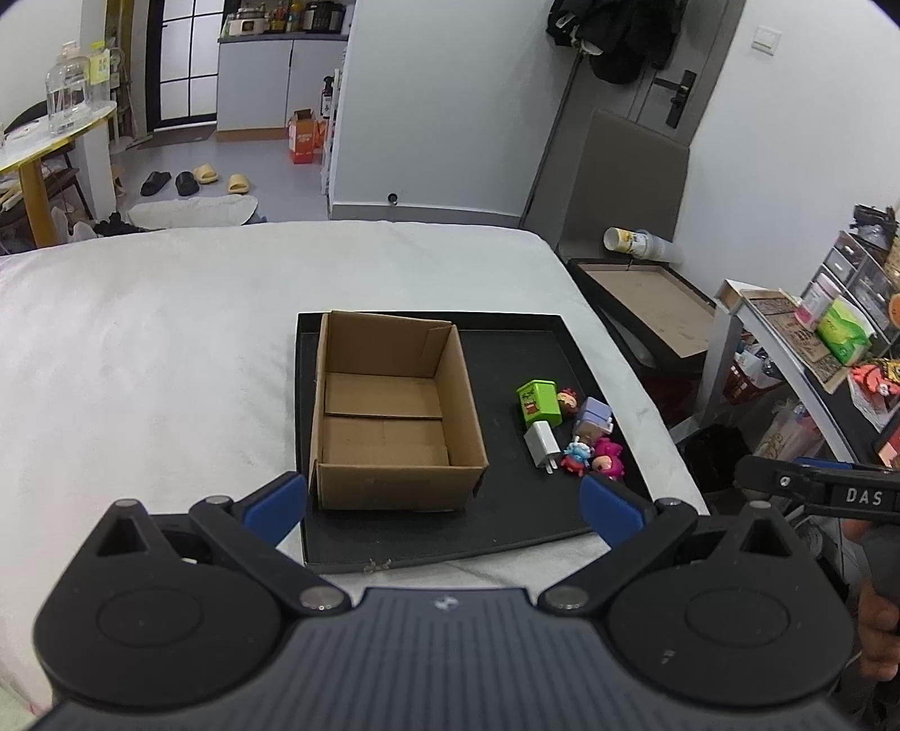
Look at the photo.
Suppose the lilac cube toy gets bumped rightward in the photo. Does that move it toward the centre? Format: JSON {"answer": "no"}
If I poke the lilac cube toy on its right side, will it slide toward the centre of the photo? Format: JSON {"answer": "yes"}
